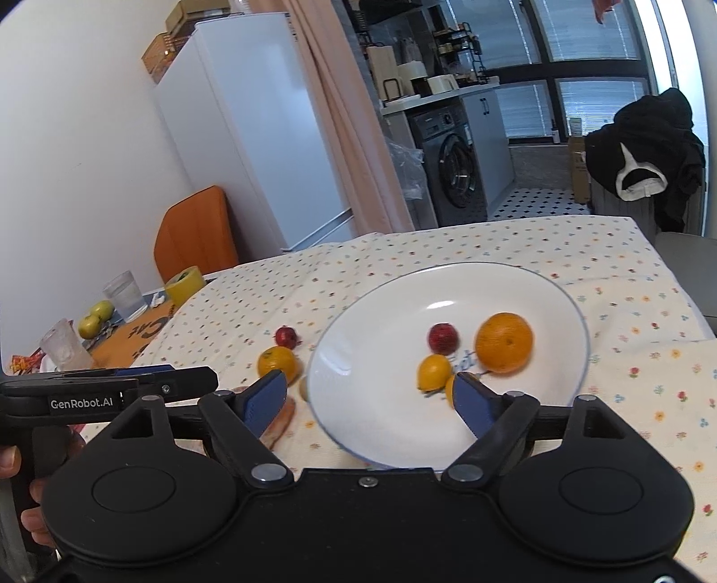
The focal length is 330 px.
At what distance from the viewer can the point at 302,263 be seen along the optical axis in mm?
543

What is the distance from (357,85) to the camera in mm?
1097

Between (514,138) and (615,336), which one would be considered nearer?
(615,336)

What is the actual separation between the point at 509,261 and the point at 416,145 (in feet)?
4.404

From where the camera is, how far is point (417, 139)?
1.498 meters

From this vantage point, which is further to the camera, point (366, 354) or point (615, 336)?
point (366, 354)

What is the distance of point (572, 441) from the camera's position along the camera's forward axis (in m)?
0.061

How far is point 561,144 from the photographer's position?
205.6cm

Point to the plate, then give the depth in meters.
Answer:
[381,426], 0.225 meters

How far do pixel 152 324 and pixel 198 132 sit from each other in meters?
0.807

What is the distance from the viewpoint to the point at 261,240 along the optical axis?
3.724ft

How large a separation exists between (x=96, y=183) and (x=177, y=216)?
1.338ft

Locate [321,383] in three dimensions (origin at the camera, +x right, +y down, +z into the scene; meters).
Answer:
(-0.036, 0.065, 0.242)

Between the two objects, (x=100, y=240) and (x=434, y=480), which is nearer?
(x=434, y=480)

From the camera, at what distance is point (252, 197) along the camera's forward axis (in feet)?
3.394

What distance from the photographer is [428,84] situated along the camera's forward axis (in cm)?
164.9

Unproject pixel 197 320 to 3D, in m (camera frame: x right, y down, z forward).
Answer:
(-0.276, 0.039, 0.490)

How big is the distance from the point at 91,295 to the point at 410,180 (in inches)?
58.39
